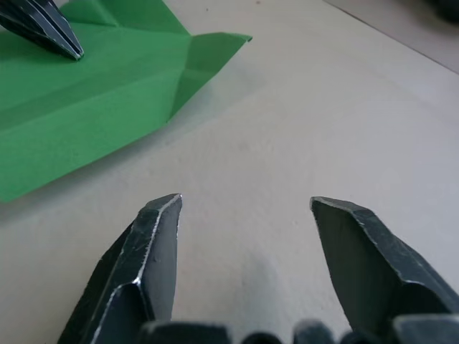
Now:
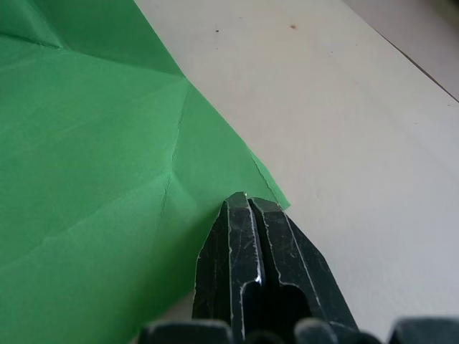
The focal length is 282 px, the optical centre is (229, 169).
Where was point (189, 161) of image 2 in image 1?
[204, 90]
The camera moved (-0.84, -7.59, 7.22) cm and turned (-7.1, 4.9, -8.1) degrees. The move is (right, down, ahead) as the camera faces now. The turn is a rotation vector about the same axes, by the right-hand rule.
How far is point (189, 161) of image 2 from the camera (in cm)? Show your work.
Match in image 1: (204, 90)
Lens distortion: small
Without the rotation = (204, 90) rotated by (7.1, -4.9, 8.1) degrees = (192, 45)
Shift in y = 45 - 161 = -116 px
Pixels from centre = 45 - 169 = -124 px
Depth = (focal length * move down - pixels from centre * move ahead) / shift = (282 * (-7.59) - (-124) * 7.22) / (-116) = (-2140.38 - (-895.28)) / (-116) = -1245.1 / (-116) = 10.7 cm
